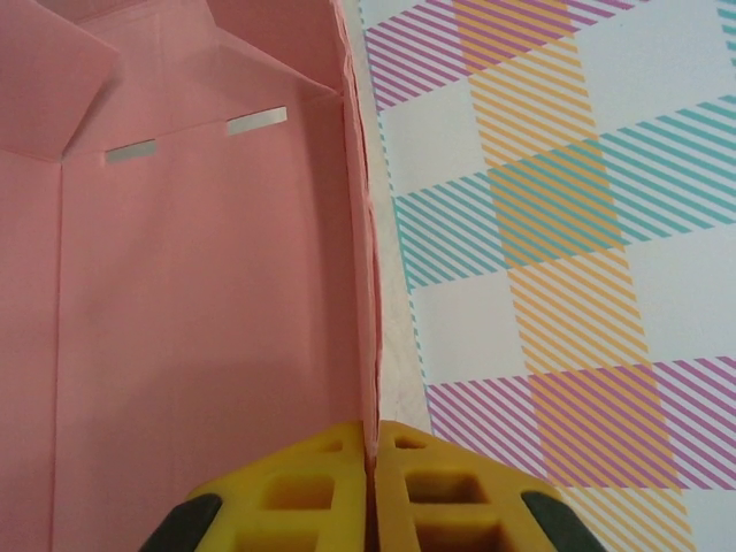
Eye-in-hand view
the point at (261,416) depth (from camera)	14.2 centimeters
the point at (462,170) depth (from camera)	38.7 centimeters
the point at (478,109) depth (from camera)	38.2 centimeters
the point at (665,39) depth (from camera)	31.8 centimeters
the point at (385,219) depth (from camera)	37.1 centimeters
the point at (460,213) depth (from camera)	38.6 centimeters
